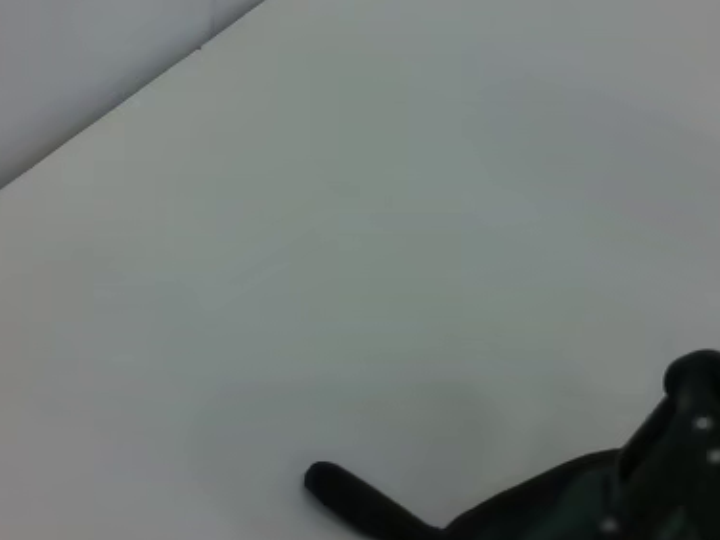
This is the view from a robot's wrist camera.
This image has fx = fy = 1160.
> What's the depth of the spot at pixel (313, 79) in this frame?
About 56.2 centimetres from the camera.
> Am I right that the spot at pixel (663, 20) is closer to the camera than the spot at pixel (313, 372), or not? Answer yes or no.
No.
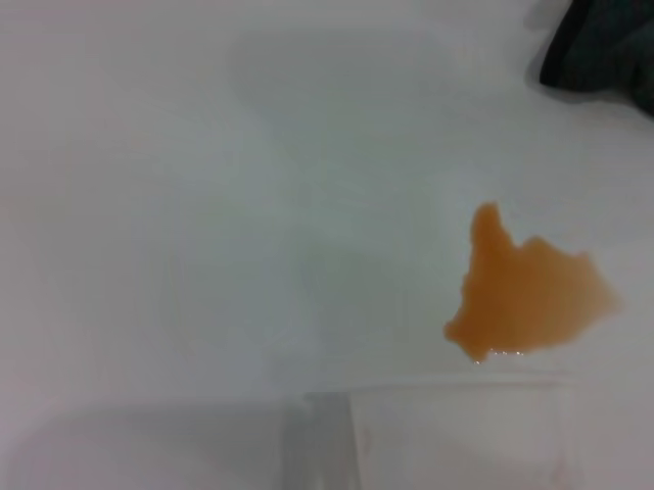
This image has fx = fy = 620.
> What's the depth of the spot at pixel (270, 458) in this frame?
About 22.7 centimetres from the camera.
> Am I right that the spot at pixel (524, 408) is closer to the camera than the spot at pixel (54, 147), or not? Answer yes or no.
Yes.
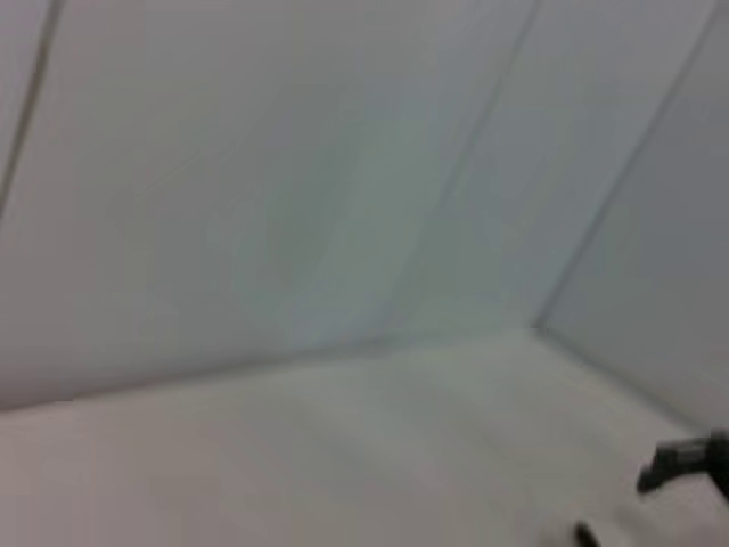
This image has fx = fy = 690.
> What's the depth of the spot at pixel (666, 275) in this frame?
About 89.9 centimetres from the camera.
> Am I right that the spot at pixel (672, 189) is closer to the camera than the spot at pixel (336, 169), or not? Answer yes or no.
No.
